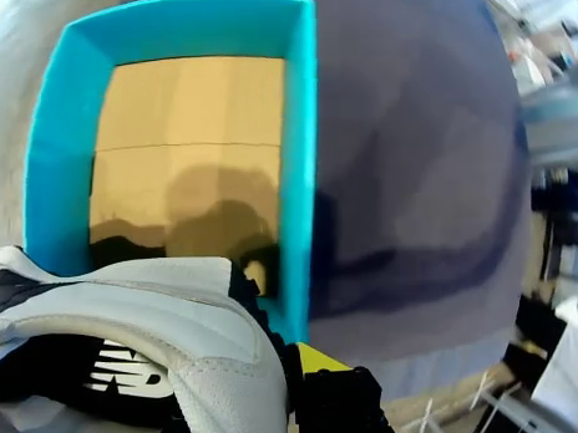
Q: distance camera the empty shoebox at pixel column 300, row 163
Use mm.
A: 236
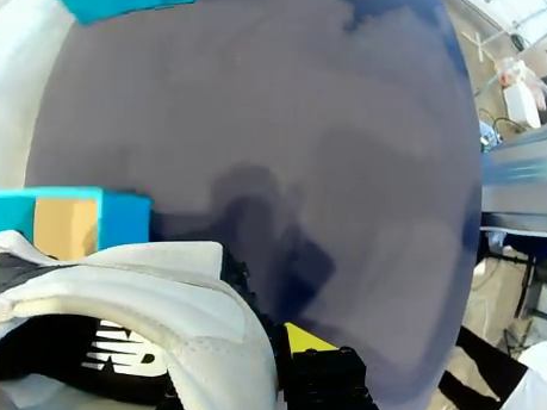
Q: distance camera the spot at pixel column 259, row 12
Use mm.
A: 385
